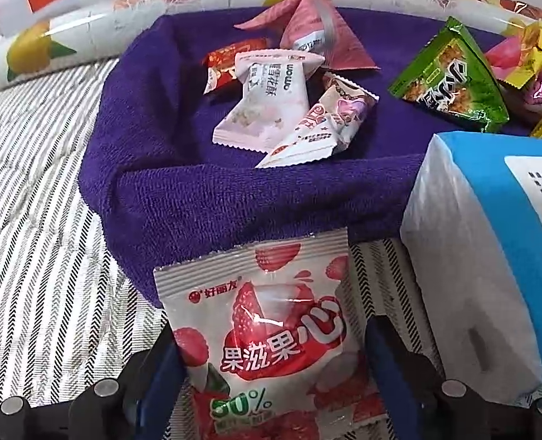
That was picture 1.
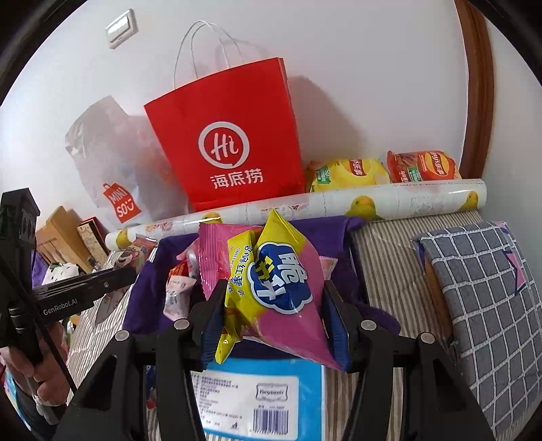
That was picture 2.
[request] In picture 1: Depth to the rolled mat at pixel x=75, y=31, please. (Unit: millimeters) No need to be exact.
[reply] About 231mm from the camera.
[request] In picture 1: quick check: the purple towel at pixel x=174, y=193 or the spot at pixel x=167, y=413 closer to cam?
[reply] The nearer one is the spot at pixel x=167, y=413.
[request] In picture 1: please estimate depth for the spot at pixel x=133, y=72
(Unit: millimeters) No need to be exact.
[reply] It's roughly 164mm from the lens.
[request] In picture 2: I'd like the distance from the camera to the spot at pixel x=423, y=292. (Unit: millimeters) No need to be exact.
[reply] The depth is 217mm.
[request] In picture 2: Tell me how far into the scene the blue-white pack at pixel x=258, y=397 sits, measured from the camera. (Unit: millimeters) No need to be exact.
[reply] It's 131mm away.
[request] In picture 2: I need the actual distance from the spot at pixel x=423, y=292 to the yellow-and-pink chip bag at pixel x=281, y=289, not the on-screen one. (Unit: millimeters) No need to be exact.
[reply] Straight line: 247mm.
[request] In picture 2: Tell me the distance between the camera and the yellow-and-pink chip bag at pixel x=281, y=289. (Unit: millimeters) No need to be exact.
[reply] I'd estimate 92mm.
